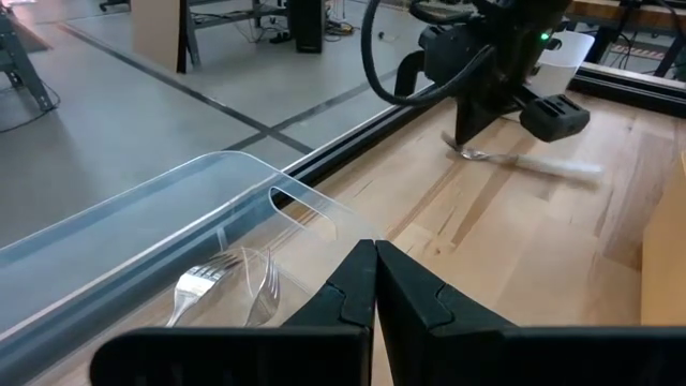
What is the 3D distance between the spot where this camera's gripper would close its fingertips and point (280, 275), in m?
0.16

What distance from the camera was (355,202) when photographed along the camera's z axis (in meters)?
0.32

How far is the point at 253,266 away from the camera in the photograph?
0.25 meters

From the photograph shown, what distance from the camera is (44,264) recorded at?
174mm

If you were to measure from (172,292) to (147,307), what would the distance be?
0.055 ft

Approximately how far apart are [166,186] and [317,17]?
137.74 inches

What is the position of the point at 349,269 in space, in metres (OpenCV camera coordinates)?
(0.001, 0.017, 0.081)

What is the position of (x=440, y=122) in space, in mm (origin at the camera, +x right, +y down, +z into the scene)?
(123, -95, 450)

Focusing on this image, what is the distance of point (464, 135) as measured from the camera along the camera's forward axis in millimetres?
380

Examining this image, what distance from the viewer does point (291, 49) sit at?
347.7 centimetres

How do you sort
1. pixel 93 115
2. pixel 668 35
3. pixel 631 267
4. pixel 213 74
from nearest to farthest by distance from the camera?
pixel 631 267
pixel 668 35
pixel 93 115
pixel 213 74

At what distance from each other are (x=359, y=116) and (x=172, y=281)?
224.8 cm

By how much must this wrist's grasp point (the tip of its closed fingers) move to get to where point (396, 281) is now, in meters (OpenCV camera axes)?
(0.001, 0.000, -0.032)

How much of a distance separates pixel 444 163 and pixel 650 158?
9.90 inches

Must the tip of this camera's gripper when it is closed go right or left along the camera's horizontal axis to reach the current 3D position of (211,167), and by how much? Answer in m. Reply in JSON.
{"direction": "left", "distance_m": 0.097}

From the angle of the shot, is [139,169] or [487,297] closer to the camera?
[487,297]

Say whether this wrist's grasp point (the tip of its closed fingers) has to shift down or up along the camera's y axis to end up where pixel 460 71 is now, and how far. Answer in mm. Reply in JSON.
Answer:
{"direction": "up", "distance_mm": 122}

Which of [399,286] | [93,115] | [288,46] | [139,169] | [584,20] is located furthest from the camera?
[288,46]

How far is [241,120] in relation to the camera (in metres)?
2.29

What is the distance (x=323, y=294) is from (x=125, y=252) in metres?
0.19

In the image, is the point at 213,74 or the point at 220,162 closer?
the point at 220,162

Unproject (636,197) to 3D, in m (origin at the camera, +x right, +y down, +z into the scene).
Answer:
(0.290, 0.002, 0.342)

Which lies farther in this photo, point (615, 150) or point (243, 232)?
point (615, 150)

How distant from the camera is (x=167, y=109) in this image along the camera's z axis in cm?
236.6

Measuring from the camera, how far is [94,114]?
7.480 feet

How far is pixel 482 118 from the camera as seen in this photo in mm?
355

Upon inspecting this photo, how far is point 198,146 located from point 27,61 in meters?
1.30
